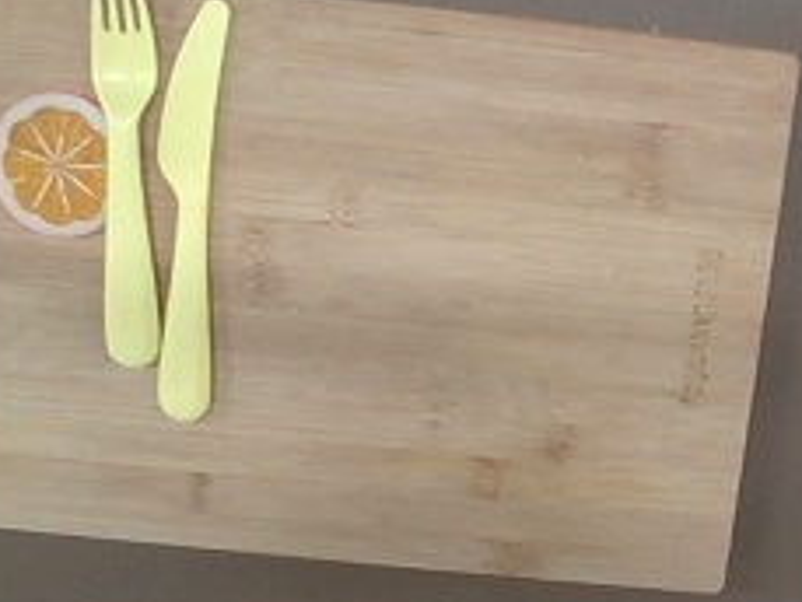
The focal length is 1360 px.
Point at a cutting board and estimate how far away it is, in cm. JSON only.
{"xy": [495, 229], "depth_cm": 56.7}
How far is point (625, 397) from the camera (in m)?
0.587
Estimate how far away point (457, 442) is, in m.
0.588
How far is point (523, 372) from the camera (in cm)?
58.2
